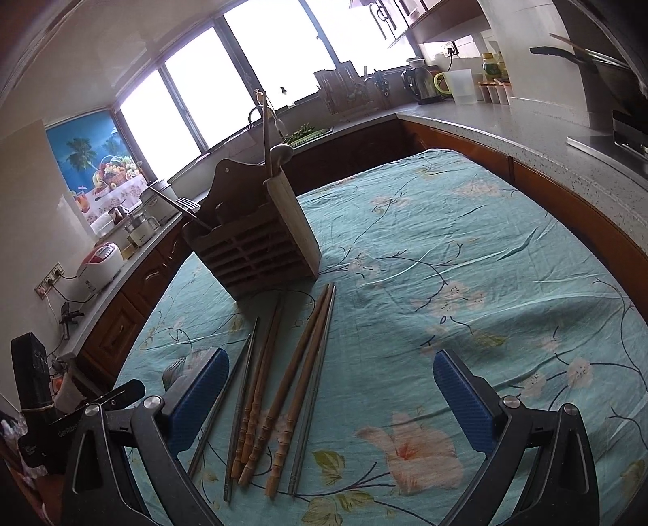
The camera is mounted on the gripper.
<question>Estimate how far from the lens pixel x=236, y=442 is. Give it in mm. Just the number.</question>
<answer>181</answer>
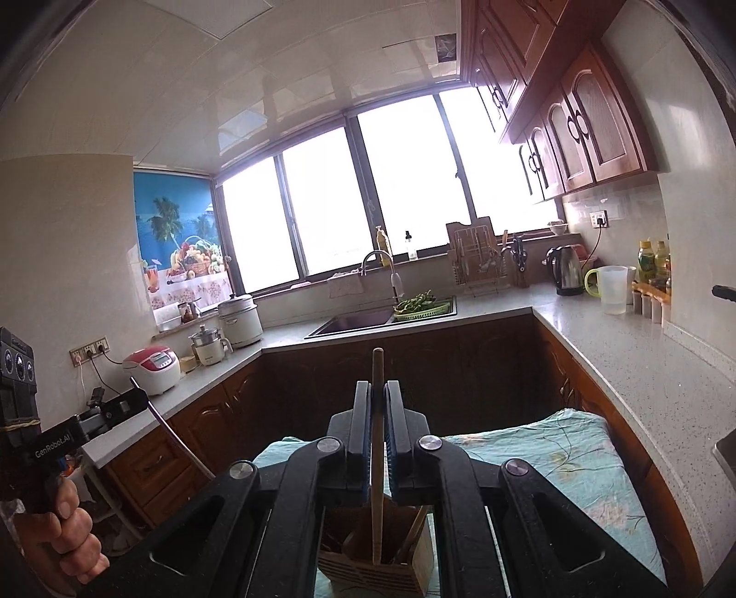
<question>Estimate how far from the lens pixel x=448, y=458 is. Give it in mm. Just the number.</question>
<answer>71</answer>
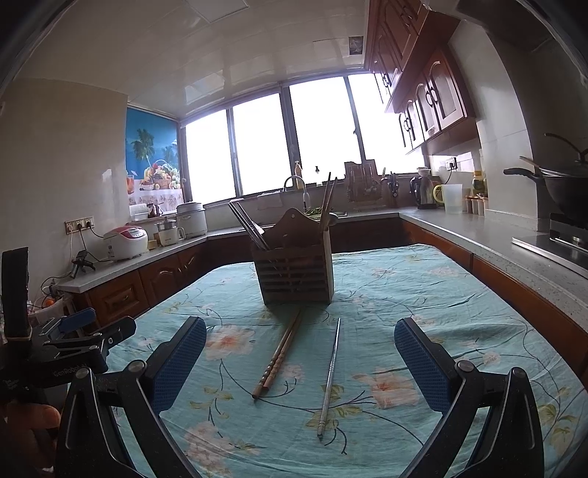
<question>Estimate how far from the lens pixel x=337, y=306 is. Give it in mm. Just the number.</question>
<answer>410</answer>
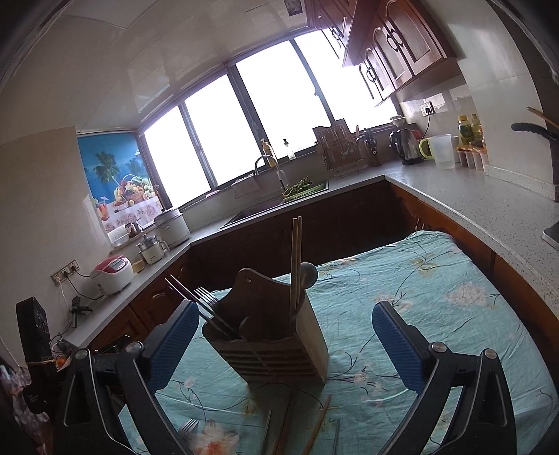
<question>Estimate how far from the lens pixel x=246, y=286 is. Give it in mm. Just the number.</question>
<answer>296</answer>
